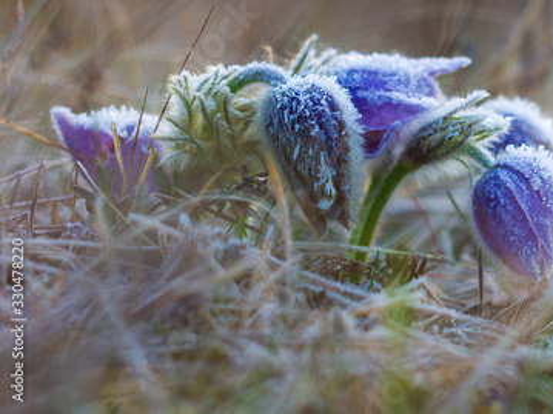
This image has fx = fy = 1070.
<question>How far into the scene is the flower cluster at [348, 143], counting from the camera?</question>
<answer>245 mm</answer>
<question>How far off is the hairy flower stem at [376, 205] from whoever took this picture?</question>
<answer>269 mm</answer>
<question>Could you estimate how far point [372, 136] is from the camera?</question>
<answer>258 mm</answer>
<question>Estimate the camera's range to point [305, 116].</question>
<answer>239 mm</answer>
